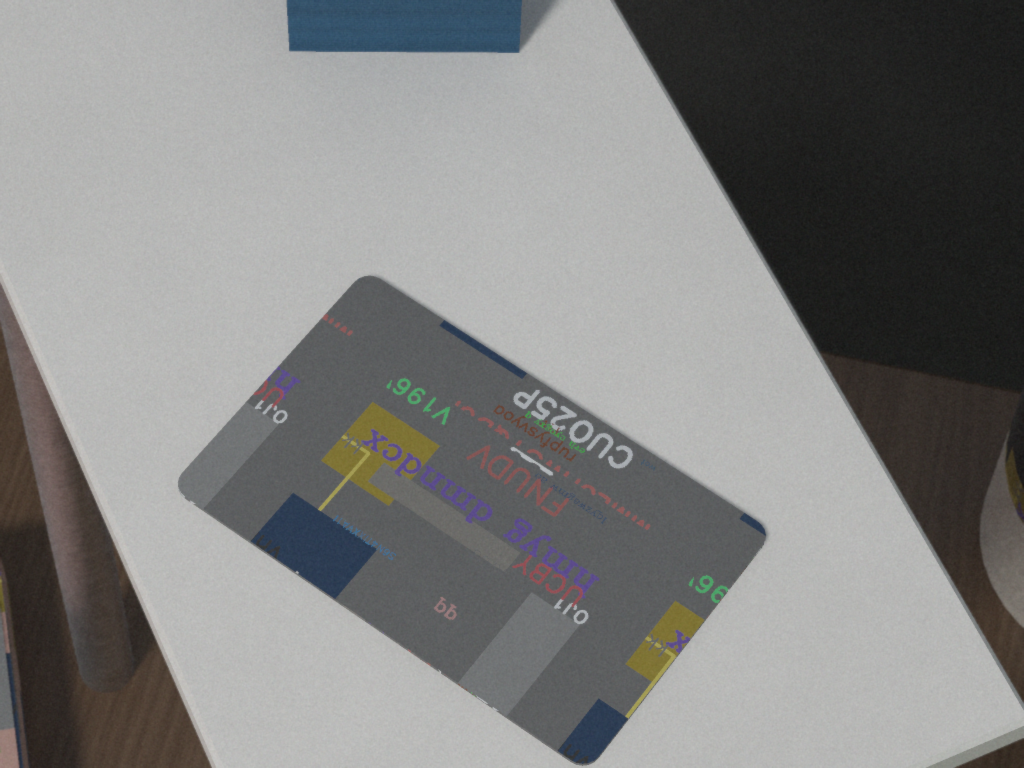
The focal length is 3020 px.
Question: Find the distance between the card @ (474, 517) and the camera.
Answer: Roughly 19.9 in.

Question: Need the farther of pixel (979, 81) and pixel (544, 373) from the camera.
Answer: Pixel (979, 81).

Question: Estimate how far from the lens pixel (385, 493) is.
Answer: Roughly 20.0 in.

Question: Can you tell how far pixel (539, 366) is from the camera?
Answer: Roughly 20.5 in.

Question: Report the depth value at pixel (890, 697).
Answer: Roughly 19.4 in.

Question: Checking: how far is pixel (482, 651) from my camera right now?
Answer: Roughly 19.4 in.

Question: What's the length of the vector from the card @ (474, 517) to pixel (539, 366)?
Answer: Roughly 1.3 in.

